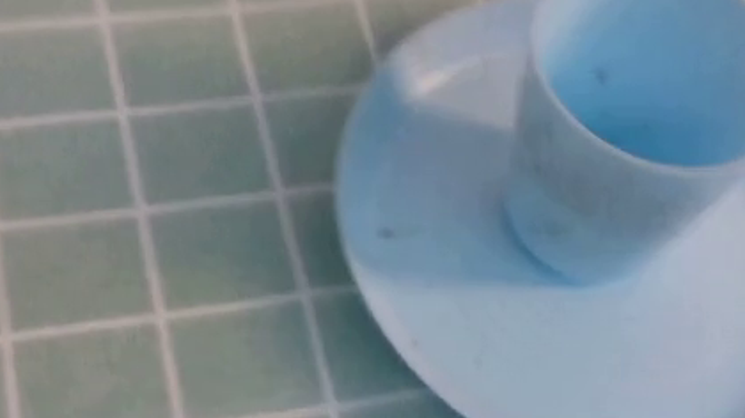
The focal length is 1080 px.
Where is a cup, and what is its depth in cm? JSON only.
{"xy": [641, 110], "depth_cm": 36.3}
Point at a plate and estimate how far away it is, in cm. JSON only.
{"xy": [712, 360], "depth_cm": 35.9}
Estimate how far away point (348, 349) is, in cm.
34.5
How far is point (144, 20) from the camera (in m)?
0.392
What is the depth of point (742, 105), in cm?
32.7
